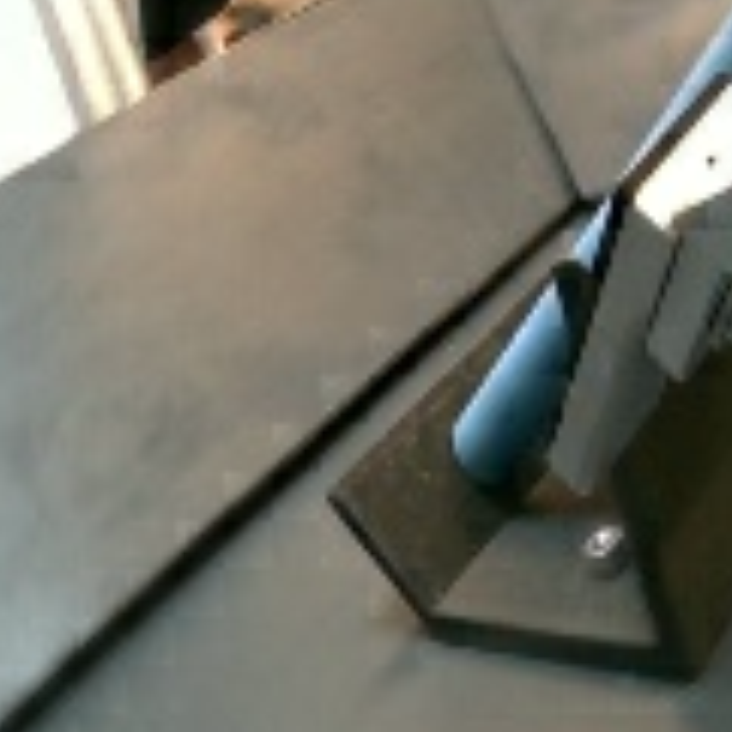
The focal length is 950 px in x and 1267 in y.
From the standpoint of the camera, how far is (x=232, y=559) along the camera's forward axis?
38.1cm

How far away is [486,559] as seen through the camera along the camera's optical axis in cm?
27.4

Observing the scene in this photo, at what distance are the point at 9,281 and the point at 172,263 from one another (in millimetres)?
79

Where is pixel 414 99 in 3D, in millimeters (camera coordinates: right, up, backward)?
(29, 122, -584)

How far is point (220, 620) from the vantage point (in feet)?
1.120

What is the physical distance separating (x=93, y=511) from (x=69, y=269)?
11.3 centimetres

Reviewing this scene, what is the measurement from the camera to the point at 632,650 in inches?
8.54

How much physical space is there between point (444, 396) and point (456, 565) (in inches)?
1.85

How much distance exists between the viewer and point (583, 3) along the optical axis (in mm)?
587

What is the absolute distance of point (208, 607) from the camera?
13.92 inches

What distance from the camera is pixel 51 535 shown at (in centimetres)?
37.2

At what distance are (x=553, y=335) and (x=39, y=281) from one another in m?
0.276

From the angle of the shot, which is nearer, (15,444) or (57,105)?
(15,444)

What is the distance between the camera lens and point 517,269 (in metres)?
0.520

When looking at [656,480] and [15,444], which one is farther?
[15,444]

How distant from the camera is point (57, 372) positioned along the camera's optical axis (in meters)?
0.417

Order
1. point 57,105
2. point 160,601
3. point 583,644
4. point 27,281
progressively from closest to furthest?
point 583,644, point 160,601, point 27,281, point 57,105

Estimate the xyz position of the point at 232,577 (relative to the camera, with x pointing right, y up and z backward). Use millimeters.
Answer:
(-52, -62, -366)

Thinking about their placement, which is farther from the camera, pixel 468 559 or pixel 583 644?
pixel 468 559

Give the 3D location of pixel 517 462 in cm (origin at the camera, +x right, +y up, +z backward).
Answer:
(4.5, -2.2, -28.7)

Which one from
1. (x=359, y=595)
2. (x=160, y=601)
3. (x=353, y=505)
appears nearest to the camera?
(x=353, y=505)

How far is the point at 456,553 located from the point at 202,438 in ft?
0.552

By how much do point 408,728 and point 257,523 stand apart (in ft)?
0.553
